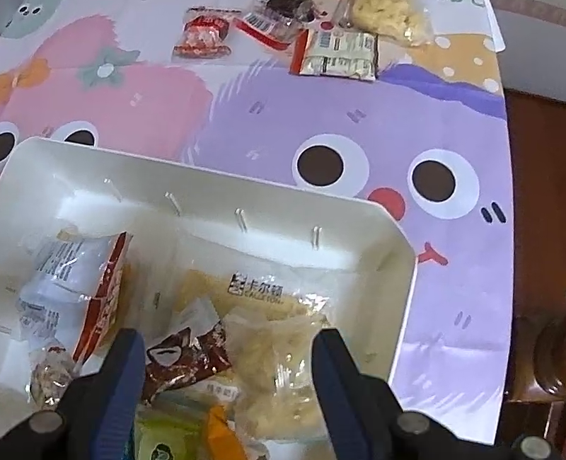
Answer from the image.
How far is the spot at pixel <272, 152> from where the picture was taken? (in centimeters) 37.6 cm
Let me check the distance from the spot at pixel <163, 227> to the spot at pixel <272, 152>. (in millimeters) 114 mm
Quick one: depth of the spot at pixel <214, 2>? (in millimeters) 457 mm
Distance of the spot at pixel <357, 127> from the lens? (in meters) 0.379 m
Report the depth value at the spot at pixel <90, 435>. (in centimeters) 7.6 cm
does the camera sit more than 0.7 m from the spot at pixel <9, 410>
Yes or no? No
